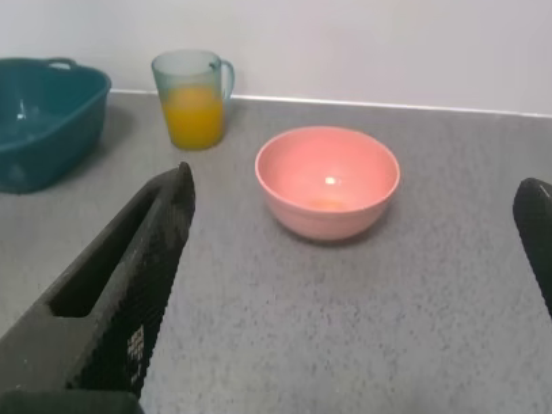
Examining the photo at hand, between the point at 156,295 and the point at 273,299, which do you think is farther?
the point at 273,299

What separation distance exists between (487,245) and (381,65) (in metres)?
0.336

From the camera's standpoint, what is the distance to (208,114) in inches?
22.55

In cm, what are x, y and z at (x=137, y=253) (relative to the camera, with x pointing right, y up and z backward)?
(-2.7, -0.9, -9.1)

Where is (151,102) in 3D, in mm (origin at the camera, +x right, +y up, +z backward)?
(-193, 164, -710)

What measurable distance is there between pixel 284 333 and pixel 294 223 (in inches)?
4.14

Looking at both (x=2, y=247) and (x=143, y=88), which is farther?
(x=143, y=88)

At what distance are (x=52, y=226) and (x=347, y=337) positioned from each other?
337mm

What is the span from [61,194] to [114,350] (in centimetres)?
50.7

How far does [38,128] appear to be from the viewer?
64.1 centimetres

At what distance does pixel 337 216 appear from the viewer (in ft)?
1.313

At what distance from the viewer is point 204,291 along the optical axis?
41.9 cm

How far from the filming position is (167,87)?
1.791 feet

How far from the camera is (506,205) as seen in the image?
503 mm

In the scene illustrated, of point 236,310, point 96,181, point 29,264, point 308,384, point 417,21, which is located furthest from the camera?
point 417,21

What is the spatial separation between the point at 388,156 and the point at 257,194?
16.2 cm

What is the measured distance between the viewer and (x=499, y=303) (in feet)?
1.298

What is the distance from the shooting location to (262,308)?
15.81 inches

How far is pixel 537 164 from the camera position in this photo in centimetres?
56.6

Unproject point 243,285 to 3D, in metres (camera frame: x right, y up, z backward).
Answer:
(-0.030, -0.075, -0.423)

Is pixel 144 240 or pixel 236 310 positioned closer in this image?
pixel 144 240

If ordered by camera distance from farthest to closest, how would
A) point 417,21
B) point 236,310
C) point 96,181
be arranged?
point 417,21
point 96,181
point 236,310
